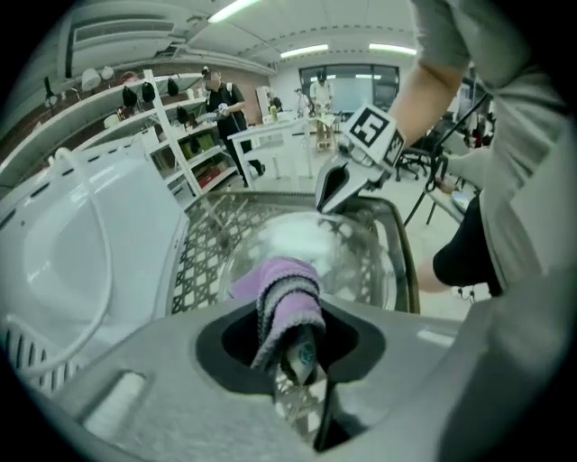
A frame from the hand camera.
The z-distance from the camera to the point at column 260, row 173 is 2.24 meters.
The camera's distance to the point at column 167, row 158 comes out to 1.56 meters.
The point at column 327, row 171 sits 0.25 meters from the camera.
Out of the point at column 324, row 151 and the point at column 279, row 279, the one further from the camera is the point at column 324, row 151.
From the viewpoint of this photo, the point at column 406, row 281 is 0.16 meters away.
